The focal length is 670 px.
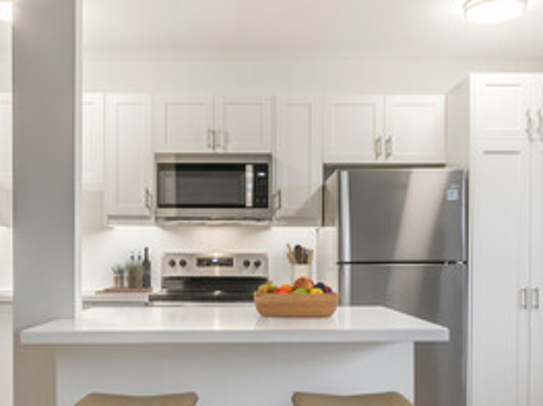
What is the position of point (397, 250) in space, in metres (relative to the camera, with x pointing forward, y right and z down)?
(4.25, 0.79, 0.31)

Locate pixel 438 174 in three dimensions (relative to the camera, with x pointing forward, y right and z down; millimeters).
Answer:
(4319, 1058, -173)

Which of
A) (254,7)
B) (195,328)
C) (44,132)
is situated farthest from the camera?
(254,7)

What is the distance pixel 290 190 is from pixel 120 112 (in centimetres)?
132

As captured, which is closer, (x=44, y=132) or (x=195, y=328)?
(x=195, y=328)

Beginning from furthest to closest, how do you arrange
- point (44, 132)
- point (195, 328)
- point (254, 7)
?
point (254, 7), point (44, 132), point (195, 328)

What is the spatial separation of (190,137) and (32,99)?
7.09 ft

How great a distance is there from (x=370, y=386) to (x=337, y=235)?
190 centimetres

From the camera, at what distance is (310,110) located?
4.82 metres

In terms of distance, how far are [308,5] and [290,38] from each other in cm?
63

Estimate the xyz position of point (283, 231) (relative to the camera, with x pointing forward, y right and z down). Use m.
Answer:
(5.04, 0.09, 0.23)

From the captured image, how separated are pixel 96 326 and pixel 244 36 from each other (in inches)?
113

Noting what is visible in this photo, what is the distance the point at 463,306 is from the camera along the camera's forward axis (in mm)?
4247

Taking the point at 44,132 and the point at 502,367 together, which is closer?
the point at 44,132

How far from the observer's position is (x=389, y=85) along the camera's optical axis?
5119mm

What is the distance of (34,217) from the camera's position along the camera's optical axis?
2.61 meters

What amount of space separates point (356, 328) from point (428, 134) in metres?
2.83

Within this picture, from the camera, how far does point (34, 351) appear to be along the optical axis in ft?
8.36

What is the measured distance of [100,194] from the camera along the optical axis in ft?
16.2

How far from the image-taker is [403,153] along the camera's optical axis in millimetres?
4804

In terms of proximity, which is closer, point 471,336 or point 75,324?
point 75,324

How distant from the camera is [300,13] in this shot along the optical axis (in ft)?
14.0

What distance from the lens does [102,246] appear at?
499 centimetres
